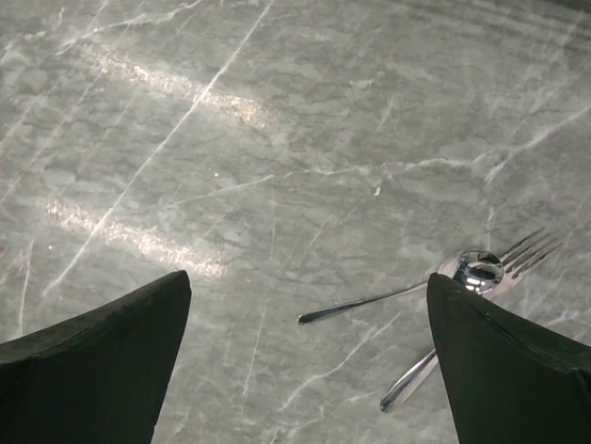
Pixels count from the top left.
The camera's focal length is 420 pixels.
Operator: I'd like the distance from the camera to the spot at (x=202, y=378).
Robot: 36.0 centimeters
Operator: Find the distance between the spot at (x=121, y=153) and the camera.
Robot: 35.1 centimeters
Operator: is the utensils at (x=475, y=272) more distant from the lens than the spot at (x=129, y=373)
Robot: yes
